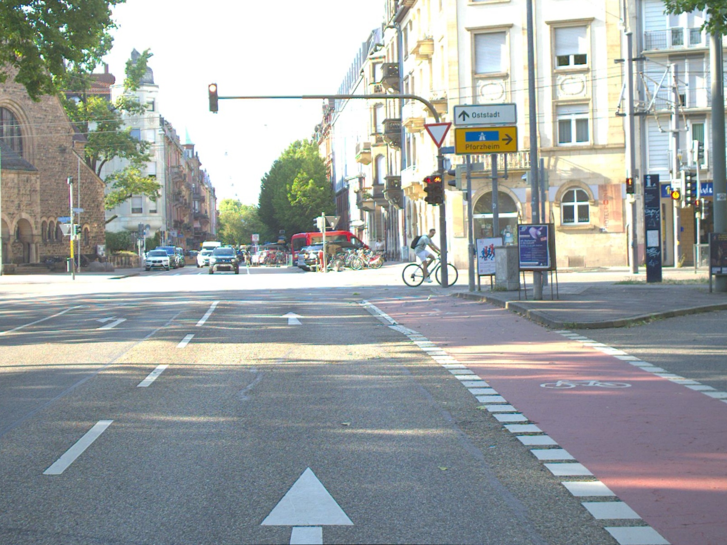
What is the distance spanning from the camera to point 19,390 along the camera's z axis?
15.6m

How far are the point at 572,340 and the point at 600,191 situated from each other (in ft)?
190

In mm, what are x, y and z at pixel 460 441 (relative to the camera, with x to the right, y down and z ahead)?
(704, 1225, 11349)

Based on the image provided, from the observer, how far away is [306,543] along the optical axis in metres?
7.76

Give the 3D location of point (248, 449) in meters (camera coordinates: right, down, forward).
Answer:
(-0.81, 1.24, 11.00)

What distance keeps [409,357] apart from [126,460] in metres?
8.69

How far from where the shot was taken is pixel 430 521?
27.2 feet

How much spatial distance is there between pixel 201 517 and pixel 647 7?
2618 inches

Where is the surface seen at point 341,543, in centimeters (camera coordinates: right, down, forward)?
(-11, 134, 772)

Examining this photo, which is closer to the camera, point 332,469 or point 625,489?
point 625,489

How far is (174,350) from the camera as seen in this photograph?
2078cm

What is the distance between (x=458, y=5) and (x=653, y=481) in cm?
6853

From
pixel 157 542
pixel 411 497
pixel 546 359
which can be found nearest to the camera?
pixel 157 542

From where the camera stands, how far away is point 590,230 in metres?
73.2

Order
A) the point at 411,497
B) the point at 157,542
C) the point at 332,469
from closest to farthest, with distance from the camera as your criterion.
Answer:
the point at 157,542
the point at 411,497
the point at 332,469

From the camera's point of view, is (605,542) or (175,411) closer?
(605,542)

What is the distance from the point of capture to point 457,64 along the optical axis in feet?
252

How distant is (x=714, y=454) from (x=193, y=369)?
8.32 meters

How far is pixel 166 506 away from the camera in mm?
8707

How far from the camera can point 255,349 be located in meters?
20.9

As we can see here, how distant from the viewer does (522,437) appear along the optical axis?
1161cm

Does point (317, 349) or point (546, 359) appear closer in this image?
point (546, 359)

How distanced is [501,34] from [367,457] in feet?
215
